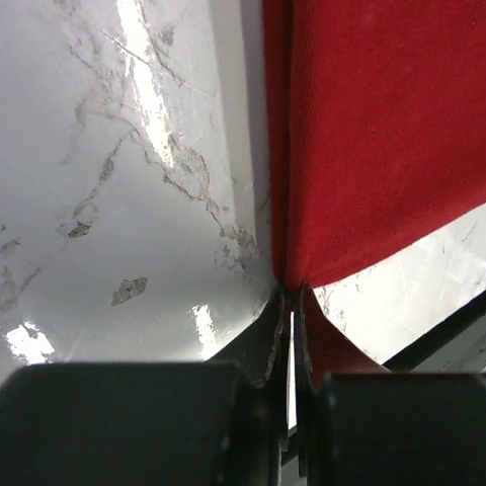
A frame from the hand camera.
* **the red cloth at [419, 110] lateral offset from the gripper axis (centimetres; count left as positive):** -4.3
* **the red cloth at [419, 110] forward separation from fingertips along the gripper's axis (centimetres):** 3.7
